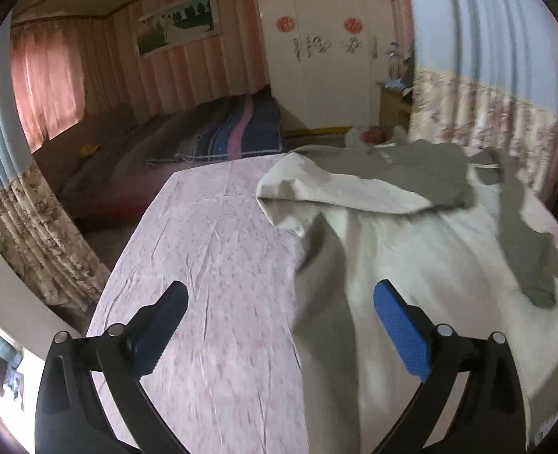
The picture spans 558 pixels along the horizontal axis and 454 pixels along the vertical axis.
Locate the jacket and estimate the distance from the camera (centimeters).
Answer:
(408,249), 28.4 centimeters

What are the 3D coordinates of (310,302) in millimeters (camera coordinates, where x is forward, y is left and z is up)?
(243, -35, -85)

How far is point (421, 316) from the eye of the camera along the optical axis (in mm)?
73

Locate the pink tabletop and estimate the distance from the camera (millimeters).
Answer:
(213, 241), 360 millimeters

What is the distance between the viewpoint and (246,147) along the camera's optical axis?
1.286 m

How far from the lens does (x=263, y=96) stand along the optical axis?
236.9 centimetres

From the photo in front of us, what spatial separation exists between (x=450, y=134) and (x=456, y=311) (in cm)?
60.7

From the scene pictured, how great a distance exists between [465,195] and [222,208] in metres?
0.438

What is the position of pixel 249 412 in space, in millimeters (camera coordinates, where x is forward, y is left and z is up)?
(168, 29, -184)

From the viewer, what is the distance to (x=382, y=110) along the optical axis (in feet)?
6.077

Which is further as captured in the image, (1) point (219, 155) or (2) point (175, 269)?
(1) point (219, 155)

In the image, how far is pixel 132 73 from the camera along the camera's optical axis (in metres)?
2.267

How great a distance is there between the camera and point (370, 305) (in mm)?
237

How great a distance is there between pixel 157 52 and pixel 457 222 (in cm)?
364.5

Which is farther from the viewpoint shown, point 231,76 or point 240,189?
point 231,76

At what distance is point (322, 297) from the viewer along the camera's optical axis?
24.8 centimetres

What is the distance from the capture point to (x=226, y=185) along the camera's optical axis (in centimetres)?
48.9

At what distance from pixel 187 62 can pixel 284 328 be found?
134.20 inches

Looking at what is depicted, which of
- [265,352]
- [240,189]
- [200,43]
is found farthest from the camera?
[200,43]
